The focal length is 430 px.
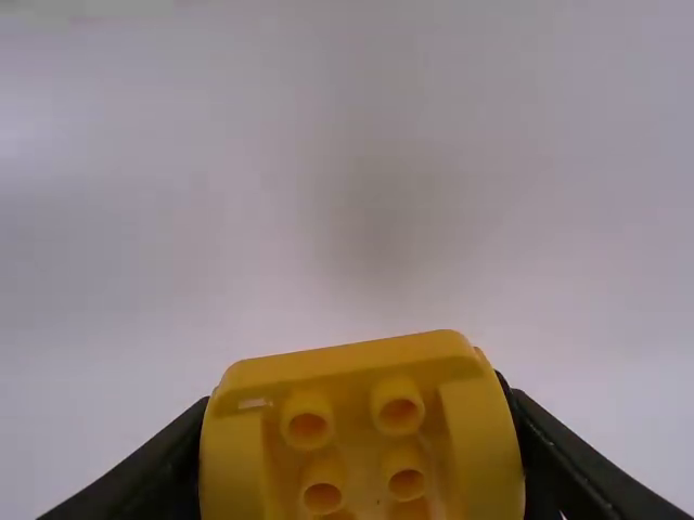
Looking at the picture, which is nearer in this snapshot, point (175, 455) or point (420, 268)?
point (175, 455)

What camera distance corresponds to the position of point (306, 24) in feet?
0.530

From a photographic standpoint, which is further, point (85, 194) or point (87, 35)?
point (85, 194)

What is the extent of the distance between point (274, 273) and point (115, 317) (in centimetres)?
8.4

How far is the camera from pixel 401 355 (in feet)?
0.258

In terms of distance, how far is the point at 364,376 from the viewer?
0.246 ft

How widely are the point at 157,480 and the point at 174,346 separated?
165 mm

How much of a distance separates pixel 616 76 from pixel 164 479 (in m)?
0.203

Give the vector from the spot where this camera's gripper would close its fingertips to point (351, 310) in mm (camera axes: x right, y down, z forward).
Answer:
(-3, -12, 113)

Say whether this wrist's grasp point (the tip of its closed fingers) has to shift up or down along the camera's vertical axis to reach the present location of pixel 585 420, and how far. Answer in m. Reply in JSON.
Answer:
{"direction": "down", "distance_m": 0.053}

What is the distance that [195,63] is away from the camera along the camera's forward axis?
16.6 cm

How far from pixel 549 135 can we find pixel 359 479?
160mm

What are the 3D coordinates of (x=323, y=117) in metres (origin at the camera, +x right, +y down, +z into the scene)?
(-0.014, -0.061, 0.174)

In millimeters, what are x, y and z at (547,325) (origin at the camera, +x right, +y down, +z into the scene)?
(96, 31, 212)

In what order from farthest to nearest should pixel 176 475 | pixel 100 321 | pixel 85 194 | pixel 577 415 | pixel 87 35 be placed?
pixel 577 415 → pixel 100 321 → pixel 85 194 → pixel 87 35 → pixel 176 475

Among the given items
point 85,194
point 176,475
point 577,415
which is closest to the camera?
point 176,475

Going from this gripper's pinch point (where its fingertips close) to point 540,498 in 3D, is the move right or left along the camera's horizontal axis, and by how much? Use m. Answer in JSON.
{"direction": "right", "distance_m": 0.031}

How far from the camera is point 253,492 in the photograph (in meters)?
0.069

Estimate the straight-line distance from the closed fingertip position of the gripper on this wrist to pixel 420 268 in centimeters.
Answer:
11.4

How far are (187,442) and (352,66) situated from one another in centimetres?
14.8

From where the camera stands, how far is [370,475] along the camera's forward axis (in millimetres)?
77

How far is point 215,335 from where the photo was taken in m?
0.212

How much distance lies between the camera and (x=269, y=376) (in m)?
0.077

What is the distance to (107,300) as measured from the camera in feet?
0.671

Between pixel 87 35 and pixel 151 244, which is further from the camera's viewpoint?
pixel 151 244

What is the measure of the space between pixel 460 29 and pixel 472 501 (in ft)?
0.530

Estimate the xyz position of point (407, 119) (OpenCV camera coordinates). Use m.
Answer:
(0.021, -0.060, 0.175)
